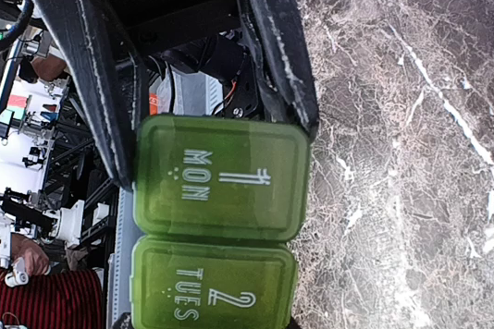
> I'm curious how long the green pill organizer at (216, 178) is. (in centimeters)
4.0 centimetres.
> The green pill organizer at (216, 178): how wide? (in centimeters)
2.7 centimetres.
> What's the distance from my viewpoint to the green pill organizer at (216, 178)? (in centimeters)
7.2 centimetres.
